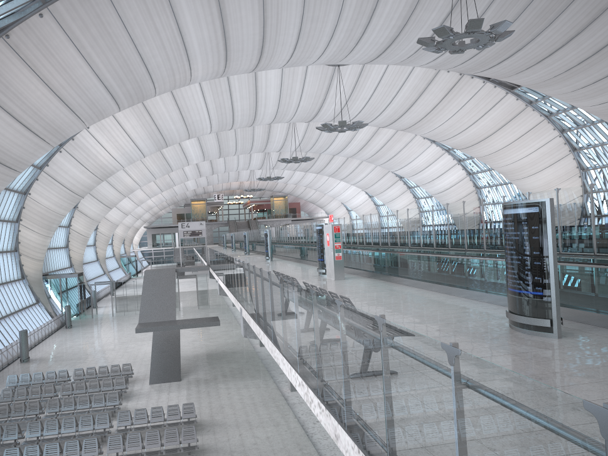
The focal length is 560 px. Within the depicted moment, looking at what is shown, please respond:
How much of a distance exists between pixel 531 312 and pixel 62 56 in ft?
75.7

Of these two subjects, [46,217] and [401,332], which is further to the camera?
[46,217]

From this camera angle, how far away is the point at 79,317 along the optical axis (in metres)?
49.4

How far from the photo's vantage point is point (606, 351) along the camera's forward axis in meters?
6.60

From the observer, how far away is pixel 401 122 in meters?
51.7

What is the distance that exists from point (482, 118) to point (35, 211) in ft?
124

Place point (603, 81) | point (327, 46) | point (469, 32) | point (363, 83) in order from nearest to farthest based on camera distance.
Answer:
point (469, 32) → point (327, 46) → point (603, 81) → point (363, 83)

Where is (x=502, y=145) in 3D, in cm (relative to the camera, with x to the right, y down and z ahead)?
(1834, -766, 5169)

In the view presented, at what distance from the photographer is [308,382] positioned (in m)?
5.85

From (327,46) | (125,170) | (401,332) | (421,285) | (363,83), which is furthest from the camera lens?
(125,170)

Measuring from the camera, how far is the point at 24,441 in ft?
58.2

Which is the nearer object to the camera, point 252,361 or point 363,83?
point 252,361

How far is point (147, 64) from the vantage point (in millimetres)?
27109

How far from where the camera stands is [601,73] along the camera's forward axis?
33578mm

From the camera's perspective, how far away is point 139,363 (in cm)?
3007

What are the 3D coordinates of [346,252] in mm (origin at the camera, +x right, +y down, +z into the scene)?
(1608, 925, 20996)

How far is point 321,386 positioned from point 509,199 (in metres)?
9.27

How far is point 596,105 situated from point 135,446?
35.4 metres

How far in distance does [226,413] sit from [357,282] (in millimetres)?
8000

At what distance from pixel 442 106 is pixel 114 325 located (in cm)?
3305

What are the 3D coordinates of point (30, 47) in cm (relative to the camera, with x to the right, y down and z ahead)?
(-1141, -753, 2316)

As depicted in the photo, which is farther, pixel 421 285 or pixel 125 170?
pixel 125 170

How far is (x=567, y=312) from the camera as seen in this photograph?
28.7ft
